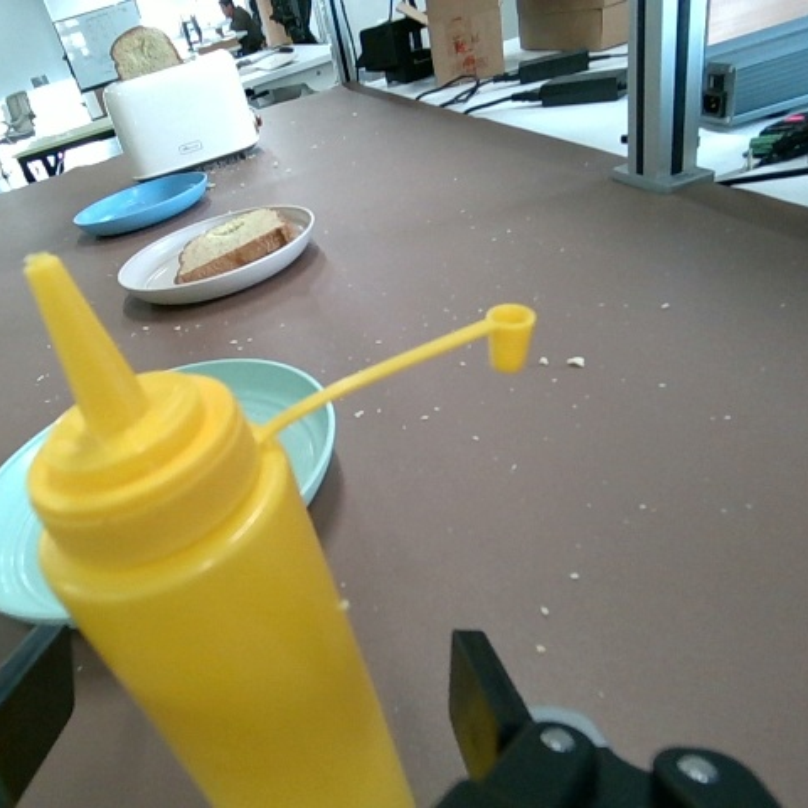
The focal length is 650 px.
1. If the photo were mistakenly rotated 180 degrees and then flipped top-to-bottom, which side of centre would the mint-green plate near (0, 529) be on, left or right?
right
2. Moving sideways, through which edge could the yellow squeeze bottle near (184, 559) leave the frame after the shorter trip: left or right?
left
